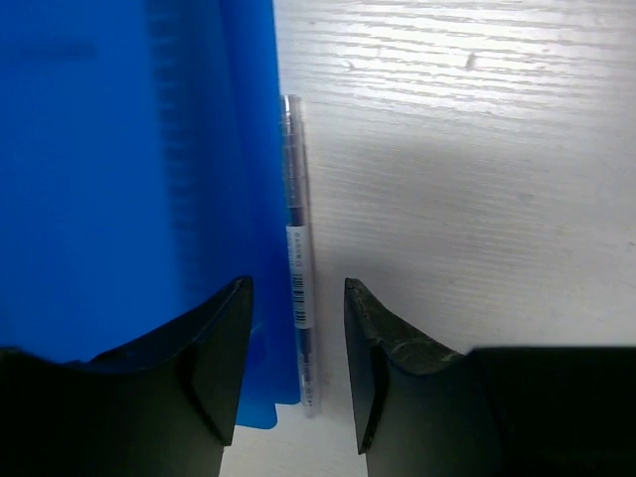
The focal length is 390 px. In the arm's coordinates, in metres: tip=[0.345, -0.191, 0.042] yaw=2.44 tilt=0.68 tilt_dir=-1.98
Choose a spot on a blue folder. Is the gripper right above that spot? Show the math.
Blue folder: pixel (119, 179)
Where the gripper would land: (313, 265)
Error right in the picture ~ -0.086 m
Error up in the picture ~ 0.038 m
Picture right, in the arm's axes = (cos(yaw), sin(yaw)) = (cos(2.44), sin(2.44)) = (-0.764, 0.645)
Picture up, in the arm's axes = (-sin(yaw), cos(yaw)) = (-0.645, -0.764)
Move = error right * picture right + error up * picture up = -0.086 * (-0.764, 0.645) + 0.038 * (-0.645, -0.764) = (0.041, -0.085) m
New position = tip + move = (0.345, -0.191) + (0.041, -0.085) = (0.386, -0.276) m
Length of the move = sqrt(0.041**2 + (-0.085)**2) = 0.094 m
Lined up (within 0.02 m)? 0.094 >= 0.02, so no
